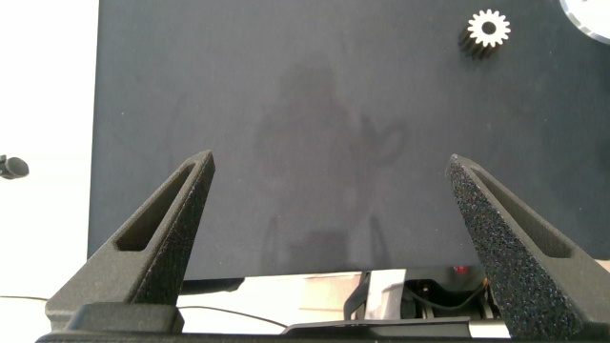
spatial distance point (584, 302) to the loose gear at (488, 28) - 13.7 inches
camera range to the loose gear at (488, 28) - 12.9 inches
camera range to point (180, 247) - 3.6 inches
farther object (point (451, 62) | point (63, 317)) - point (451, 62)
larger camera distance point (584, 302) or point (600, 191) - point (600, 191)
